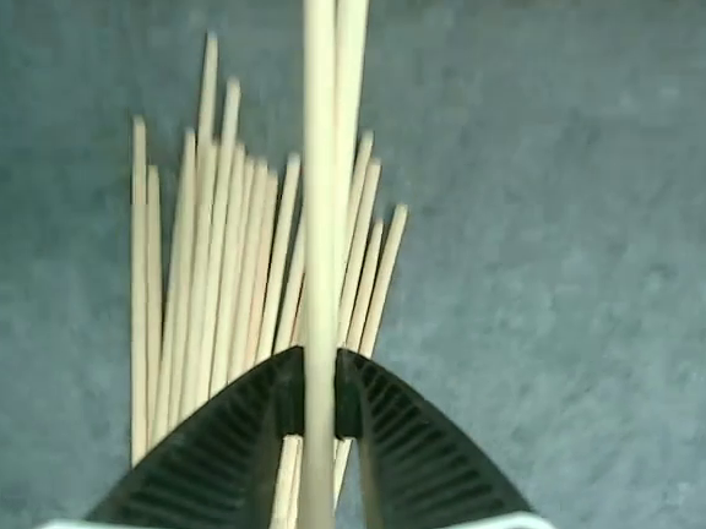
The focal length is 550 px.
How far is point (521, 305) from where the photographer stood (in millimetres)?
250

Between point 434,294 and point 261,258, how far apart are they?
0.08 metres

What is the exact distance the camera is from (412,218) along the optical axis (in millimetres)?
251

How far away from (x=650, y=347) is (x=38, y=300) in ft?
0.88

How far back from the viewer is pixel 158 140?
0.806 ft

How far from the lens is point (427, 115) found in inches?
10.16

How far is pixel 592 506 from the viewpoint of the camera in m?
0.24

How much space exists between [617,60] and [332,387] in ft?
0.78

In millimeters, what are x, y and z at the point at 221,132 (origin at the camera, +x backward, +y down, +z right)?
(-248, -59, -59)

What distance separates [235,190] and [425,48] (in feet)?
0.37

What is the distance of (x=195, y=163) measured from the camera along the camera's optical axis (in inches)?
9.55

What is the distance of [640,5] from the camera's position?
0.908 feet

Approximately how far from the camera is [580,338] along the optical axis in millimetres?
251

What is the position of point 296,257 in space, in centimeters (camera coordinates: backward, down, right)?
(-23.7, -0.3, -2.4)

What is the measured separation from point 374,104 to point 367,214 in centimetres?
5.4

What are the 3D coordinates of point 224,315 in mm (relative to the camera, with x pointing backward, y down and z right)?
(-228, 21, -53)

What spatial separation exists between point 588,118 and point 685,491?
0.579 feet

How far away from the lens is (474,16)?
0.27 metres
